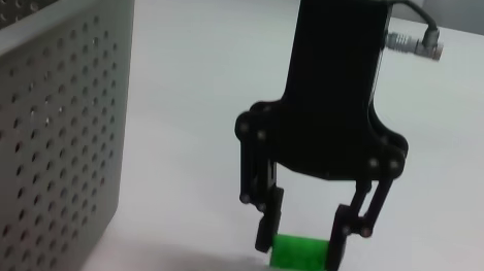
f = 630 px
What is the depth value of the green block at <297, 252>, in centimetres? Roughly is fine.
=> 34
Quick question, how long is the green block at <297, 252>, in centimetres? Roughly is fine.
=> 3
